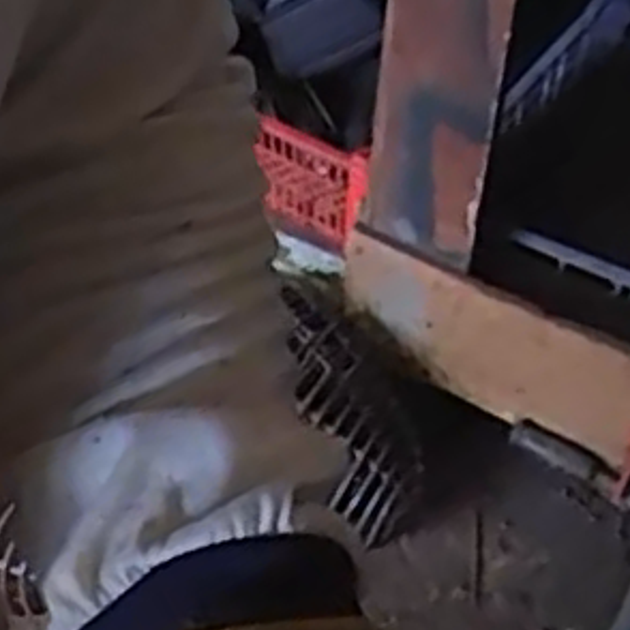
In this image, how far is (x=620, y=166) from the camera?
5.148ft

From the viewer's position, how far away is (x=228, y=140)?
339 mm

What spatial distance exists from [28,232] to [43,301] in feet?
0.06

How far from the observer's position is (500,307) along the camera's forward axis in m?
1.23

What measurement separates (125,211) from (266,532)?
94 millimetres

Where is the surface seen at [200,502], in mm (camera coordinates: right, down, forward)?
(-26, 43, 283)

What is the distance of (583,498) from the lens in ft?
4.64

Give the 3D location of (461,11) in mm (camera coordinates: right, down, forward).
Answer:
(122, -254, 1039)

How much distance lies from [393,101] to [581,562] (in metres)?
0.56

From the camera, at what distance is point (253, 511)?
0.903ft

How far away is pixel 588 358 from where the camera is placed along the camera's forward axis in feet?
3.91

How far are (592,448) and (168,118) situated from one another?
3.338ft

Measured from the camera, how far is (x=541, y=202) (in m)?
1.64

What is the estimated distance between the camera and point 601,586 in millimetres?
1370

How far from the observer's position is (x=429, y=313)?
1330 millimetres

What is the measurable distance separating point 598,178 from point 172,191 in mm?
1334

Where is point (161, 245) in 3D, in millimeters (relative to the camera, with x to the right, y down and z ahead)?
(-39, -18, 314)
